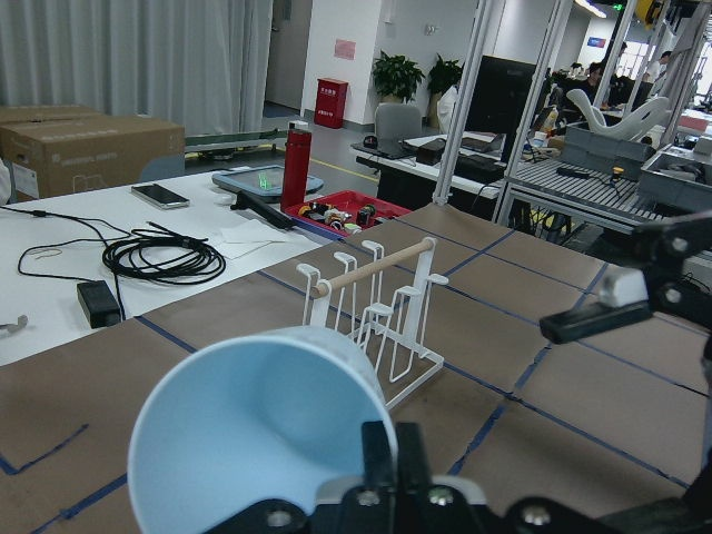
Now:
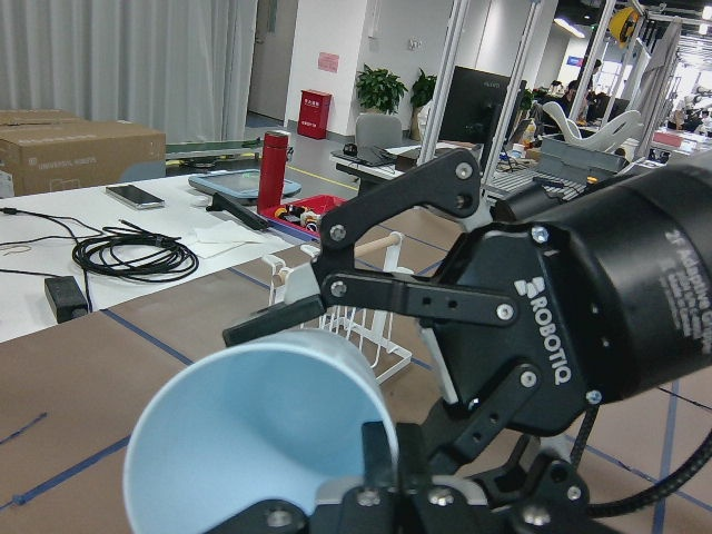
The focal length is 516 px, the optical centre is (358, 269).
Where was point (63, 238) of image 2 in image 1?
[93, 241]
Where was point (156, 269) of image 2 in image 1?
[184, 271]
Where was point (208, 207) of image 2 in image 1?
[232, 206]
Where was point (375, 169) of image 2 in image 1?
[396, 162]
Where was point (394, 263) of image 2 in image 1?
[426, 268]
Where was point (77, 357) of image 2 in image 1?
[114, 367]
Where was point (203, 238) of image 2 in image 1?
[229, 238]
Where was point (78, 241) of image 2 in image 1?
[107, 244]
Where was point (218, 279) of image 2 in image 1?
[248, 283]
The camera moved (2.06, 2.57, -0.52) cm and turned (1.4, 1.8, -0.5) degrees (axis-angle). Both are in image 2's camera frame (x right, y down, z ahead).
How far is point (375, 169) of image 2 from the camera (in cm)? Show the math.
In image 1: (396, 162)
Lens distortion: small
Corrected for the turn = (396, 162) rotated by (-1.4, -1.8, 0.5) degrees = (380, 176)
Shift in y = 176 − 169 = 7 px, too small to triangulate
Estimated depth ≈ 217.4 cm
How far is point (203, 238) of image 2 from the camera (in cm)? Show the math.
In image 1: (229, 238)
Lens distortion: small
Corrected for the turn = (229, 238) rotated by (-1.4, -1.8, 0.5) degrees = (212, 249)
Shift in y = 249 − 238 = 11 px
Pixels from centre = 249 − 269 = -20 px
Depth = (focal length × move down − pixels from centre × move ahead) ÷ shift = (516 × 2.57 − (-20) × (-0.52)) ÷ 11 = (1326.12 − 10.4) ÷ 11 = 1315.72 ÷ 11 = 119.6 cm
